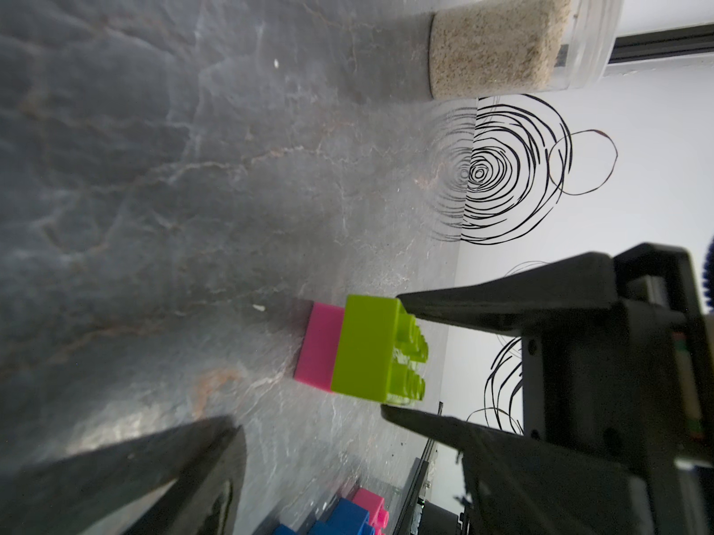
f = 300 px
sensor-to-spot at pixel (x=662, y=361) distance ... 10.0 centimetres
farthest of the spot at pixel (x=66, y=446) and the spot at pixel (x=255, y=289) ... the spot at pixel (x=255, y=289)
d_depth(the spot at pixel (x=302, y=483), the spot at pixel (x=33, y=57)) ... 9.4 centimetres
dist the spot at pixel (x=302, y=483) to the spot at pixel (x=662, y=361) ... 14.8 centimetres
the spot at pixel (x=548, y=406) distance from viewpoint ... 13.6 centimetres
